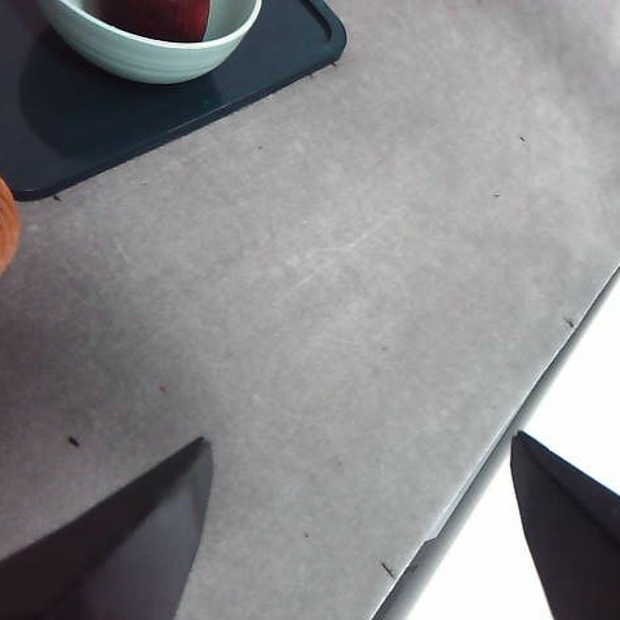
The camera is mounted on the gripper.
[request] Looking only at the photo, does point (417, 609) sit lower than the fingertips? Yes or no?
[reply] yes
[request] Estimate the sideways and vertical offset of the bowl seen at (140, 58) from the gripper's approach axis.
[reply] left: 11.1 cm; up: 8.6 cm
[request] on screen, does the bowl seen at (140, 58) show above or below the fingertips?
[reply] above
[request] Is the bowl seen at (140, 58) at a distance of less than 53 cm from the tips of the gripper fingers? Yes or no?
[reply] yes
